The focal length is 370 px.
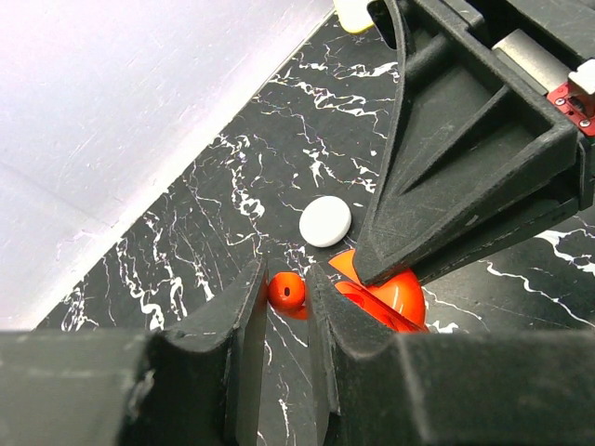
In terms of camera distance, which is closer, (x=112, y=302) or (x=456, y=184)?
(x=456, y=184)

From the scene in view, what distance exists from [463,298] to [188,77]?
45.5 centimetres

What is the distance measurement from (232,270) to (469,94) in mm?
301

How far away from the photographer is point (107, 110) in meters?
0.484

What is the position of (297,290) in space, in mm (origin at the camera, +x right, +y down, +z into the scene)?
(3, 25, 144)

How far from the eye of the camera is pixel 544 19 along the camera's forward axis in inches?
4.24

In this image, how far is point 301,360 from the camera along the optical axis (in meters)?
0.293

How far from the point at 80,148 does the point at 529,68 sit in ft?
1.725

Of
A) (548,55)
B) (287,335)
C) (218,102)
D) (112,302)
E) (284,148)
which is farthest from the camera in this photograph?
(218,102)

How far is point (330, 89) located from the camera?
1.472ft

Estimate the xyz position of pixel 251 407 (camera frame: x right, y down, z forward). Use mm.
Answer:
(-10, 47, 94)

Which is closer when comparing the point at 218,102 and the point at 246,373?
the point at 246,373

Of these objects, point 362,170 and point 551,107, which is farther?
point 362,170

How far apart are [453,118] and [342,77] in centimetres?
34.8

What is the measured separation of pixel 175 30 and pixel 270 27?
140 mm

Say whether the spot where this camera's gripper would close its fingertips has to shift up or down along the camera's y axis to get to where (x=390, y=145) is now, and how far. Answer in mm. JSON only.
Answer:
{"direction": "up", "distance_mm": 50}

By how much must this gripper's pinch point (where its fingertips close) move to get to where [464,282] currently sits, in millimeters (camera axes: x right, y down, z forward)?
(124, 22, 106)

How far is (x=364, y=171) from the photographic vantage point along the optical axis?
35.5 centimetres

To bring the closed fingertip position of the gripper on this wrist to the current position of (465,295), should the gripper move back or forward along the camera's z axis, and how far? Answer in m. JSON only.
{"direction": "forward", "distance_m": 0.102}

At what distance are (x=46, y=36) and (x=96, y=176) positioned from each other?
182 millimetres

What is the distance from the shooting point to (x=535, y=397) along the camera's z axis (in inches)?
1.20

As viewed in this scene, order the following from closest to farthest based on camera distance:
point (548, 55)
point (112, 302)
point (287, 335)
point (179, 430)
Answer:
point (179, 430)
point (548, 55)
point (287, 335)
point (112, 302)

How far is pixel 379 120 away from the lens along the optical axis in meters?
0.377

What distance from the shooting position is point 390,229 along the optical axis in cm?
13.5

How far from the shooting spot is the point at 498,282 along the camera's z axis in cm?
24.4

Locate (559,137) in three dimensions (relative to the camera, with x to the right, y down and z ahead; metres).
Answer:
(0.072, -0.024, 0.097)

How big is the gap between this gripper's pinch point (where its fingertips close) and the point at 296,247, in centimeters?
20.7
